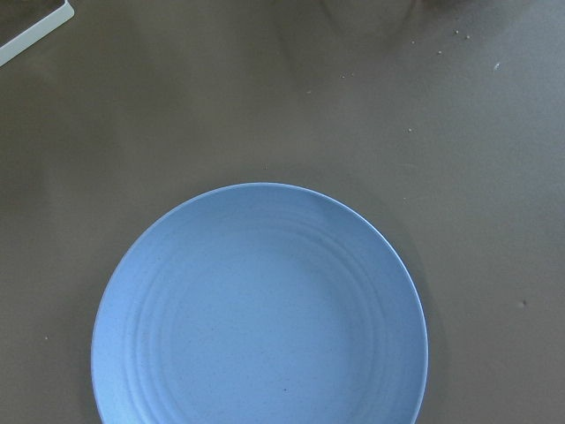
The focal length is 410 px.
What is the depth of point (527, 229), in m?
0.327
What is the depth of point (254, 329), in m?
0.302
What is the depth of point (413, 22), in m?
0.353
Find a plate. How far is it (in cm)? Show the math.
Pixel: (260, 309)
Edge pixels: (100, 303), (420, 303)
Span in pixels = 420 - 100 = 320 px
Real span ≈ 22.3 cm
Depth = focal length · real span / span in pixels = 410 · 22.3 / 320 = 28.6 cm
